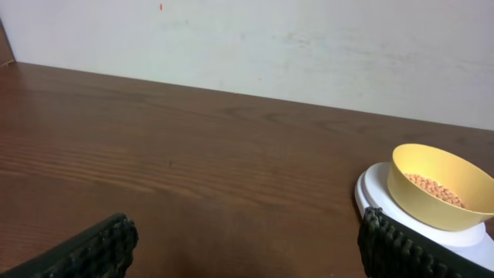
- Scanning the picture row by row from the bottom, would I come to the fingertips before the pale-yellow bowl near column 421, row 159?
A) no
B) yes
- B
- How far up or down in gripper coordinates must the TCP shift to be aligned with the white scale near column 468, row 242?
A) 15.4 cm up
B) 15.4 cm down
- B
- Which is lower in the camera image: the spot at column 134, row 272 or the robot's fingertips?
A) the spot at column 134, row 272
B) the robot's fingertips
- A
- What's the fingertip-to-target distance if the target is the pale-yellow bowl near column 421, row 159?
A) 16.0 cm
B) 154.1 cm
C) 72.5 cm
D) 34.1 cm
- D
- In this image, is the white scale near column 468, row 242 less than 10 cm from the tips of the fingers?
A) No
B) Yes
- A
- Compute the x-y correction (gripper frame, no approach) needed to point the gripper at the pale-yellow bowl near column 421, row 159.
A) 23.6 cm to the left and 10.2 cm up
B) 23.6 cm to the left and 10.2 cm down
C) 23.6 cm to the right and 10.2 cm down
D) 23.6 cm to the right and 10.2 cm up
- C
